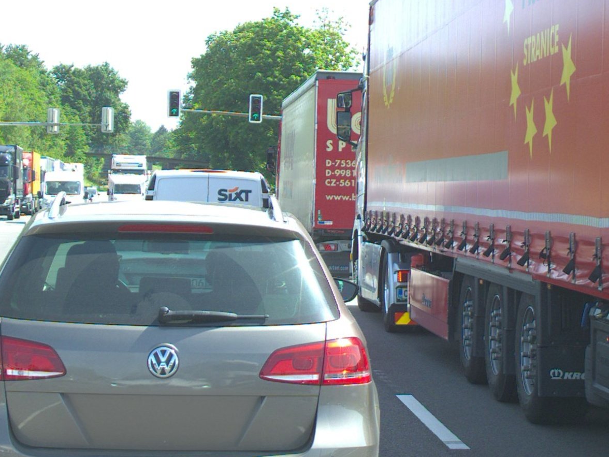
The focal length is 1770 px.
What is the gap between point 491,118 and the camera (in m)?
13.6

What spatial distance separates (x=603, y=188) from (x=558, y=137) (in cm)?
131

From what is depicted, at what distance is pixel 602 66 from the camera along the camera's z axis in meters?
9.86

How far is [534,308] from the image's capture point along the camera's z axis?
12.5m

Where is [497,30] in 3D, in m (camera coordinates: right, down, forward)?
(1.47, -1.49, 13.50)

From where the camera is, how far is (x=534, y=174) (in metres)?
11.8

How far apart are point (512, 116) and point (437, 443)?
278 centimetres

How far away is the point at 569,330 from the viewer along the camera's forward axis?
11255 mm

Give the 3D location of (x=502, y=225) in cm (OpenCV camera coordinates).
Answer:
(146, -2, 1311)

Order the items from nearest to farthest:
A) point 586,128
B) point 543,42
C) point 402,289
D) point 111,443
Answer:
point 111,443 < point 586,128 < point 543,42 < point 402,289

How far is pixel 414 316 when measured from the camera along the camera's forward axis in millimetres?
19356

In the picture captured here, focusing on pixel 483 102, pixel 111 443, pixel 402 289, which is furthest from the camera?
pixel 402 289

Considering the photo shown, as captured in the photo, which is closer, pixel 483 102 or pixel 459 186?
pixel 483 102

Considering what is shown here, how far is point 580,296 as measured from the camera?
1127 cm

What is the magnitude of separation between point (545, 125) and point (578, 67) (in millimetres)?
910

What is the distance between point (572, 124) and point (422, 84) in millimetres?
7509

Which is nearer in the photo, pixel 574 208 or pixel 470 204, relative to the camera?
pixel 574 208

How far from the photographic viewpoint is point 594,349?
1123 cm

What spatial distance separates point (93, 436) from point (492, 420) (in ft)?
21.1

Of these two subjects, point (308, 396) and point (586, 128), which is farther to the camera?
point (586, 128)

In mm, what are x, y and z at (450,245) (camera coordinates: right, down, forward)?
(1304, 154, 15883)

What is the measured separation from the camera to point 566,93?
10829mm

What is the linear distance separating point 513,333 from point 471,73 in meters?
2.43
